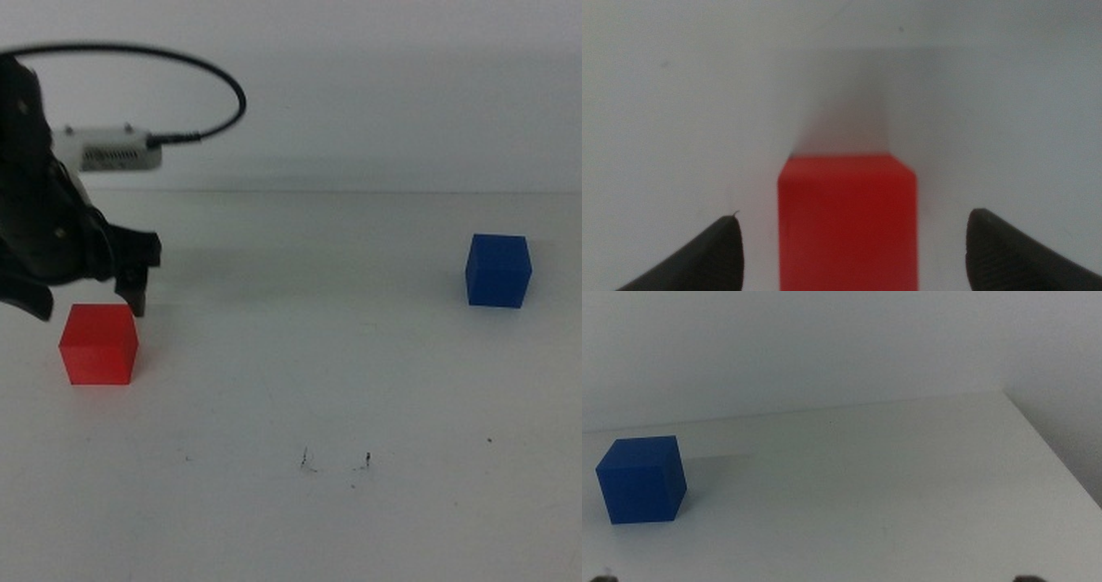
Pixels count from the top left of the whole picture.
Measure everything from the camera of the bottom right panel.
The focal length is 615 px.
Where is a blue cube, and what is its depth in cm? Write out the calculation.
Pixel: (641, 480)
Endpoints: (599, 483), (685, 477)
Apparent span = √((685 - 599)² + (483 - 477)²) = 86 px
Real span ≈ 7.0 cm
Depth = focal length · real span / apparent span = 615 · 7.0 / 86 = 50.1 cm
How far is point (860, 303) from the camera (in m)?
0.615
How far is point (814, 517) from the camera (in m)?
0.475
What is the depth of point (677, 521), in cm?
48.7
